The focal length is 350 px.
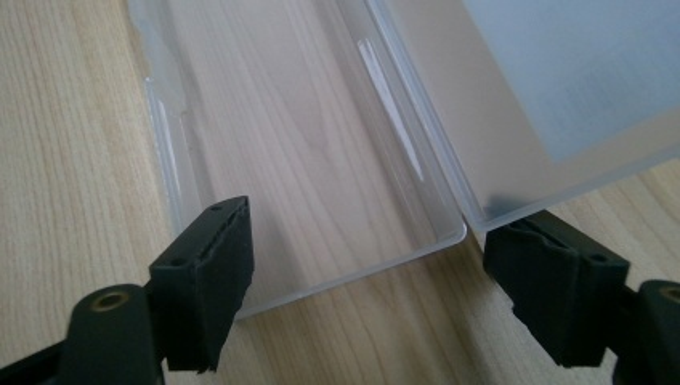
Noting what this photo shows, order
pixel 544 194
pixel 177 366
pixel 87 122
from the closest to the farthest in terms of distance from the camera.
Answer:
pixel 177 366
pixel 544 194
pixel 87 122

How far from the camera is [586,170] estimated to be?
9.9cm

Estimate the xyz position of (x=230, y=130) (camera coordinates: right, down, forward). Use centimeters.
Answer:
(-3.7, -2.1, 11.8)

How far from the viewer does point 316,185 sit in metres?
0.112

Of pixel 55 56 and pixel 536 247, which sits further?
pixel 55 56

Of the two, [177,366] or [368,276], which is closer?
[177,366]

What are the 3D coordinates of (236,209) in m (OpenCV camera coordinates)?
(-0.024, 0.004, 0.081)

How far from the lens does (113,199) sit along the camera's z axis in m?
0.111

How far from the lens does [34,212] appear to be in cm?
11.0

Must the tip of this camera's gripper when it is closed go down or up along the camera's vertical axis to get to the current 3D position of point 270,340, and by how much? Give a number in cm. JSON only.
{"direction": "down", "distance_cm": 3.6}

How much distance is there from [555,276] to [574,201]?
0.160 feet

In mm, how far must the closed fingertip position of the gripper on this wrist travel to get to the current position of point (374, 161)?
17

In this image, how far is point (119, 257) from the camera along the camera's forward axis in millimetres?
106

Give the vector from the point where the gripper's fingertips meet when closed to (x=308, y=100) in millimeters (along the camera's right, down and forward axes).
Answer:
(-20, -39, 9)

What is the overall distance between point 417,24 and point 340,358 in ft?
0.388

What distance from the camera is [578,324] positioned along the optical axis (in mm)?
62

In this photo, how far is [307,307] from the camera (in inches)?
4.00

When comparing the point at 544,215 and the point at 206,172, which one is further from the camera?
the point at 206,172

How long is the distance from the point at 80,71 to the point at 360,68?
0.329ft

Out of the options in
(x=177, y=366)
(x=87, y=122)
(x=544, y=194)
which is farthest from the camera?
(x=87, y=122)

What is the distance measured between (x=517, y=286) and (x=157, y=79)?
12.9cm

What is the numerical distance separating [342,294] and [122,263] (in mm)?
67

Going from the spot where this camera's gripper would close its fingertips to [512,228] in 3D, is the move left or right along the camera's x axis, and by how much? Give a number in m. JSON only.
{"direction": "right", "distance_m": 0.029}

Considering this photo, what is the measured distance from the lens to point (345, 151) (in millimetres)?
116

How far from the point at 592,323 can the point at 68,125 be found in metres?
0.156

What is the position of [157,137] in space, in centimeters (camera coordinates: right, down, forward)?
(-6.1, -1.9, 11.7)

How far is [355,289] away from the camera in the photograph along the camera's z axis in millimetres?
103
